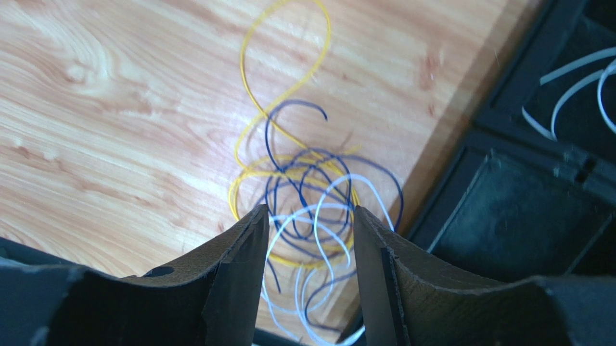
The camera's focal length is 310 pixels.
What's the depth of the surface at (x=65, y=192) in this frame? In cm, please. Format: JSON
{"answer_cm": 26.9}
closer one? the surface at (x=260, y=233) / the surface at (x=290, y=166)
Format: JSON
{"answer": "surface at (x=260, y=233)"}
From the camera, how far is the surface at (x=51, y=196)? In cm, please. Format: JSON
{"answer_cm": 27.0}
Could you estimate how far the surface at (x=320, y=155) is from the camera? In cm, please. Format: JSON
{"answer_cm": 26.5}
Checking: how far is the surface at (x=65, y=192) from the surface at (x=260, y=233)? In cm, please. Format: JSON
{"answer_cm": 24.6}
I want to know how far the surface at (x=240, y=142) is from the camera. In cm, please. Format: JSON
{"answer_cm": 26.1}
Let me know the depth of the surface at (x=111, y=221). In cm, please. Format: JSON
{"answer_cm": 27.7}
